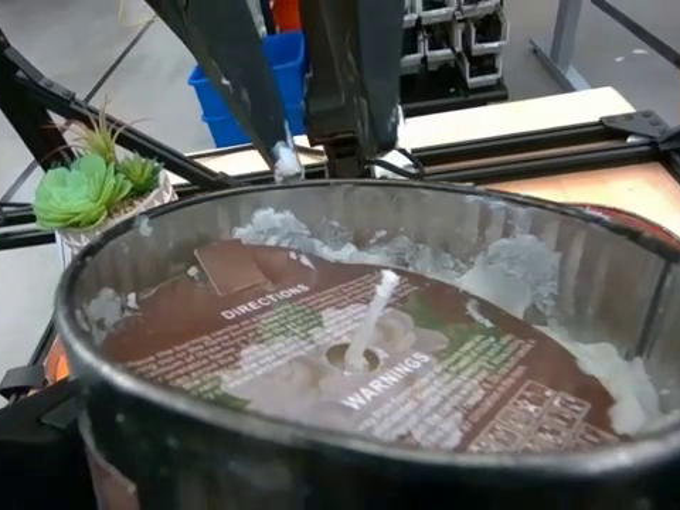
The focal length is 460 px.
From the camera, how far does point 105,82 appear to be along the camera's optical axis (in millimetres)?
3179

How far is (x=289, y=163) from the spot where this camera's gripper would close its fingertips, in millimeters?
44

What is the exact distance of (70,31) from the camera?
4176mm

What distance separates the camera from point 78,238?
0.441 metres

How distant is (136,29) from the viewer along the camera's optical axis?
153.36 inches

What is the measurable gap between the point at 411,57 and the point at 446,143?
1.693 meters

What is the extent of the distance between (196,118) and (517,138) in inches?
88.83

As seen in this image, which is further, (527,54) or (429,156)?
(527,54)

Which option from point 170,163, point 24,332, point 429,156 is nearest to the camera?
point 170,163

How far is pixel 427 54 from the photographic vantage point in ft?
6.976

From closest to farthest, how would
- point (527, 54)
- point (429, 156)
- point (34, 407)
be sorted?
1. point (34, 407)
2. point (429, 156)
3. point (527, 54)

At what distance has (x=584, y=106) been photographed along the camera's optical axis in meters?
0.670

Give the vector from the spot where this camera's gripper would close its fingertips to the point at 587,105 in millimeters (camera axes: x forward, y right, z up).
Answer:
(559, 342, 228)

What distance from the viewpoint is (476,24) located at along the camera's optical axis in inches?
83.58

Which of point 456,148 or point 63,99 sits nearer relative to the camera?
point 63,99

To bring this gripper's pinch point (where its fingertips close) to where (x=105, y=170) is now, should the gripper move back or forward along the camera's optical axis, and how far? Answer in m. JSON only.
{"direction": "forward", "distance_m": 0.342}

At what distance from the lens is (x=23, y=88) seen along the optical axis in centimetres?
46.9

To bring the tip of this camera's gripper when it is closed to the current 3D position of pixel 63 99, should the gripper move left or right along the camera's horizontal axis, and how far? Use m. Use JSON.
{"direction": "left", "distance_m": 0.311}

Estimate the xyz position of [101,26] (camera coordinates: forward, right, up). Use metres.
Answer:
(4.156, -2.281, 2.187)

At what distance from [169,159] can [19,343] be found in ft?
5.175

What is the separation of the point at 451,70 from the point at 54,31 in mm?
4155

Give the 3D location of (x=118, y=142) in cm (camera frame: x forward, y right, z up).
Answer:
(51.4, -26.1, 13.2)

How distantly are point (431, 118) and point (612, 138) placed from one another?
0.782ft

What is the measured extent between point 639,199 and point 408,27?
181.9 centimetres

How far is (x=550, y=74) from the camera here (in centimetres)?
243.3

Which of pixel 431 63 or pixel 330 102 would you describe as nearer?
pixel 330 102

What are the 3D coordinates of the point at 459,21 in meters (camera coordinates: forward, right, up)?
(2.059, 0.519, 1.023)
